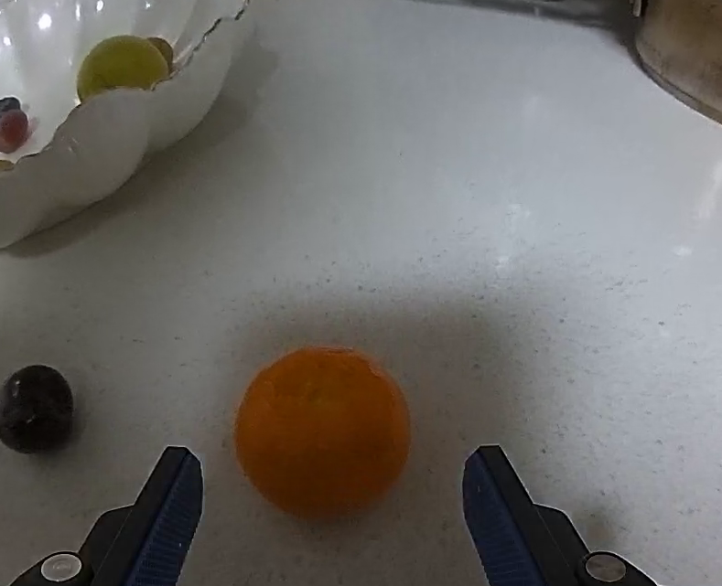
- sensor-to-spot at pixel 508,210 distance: 8.8 inches.
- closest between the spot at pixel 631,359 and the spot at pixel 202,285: The spot at pixel 631,359.
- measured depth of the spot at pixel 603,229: 8.5 inches.
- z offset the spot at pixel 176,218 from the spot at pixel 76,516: 3.4 inches.
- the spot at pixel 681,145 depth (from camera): 10.2 inches.
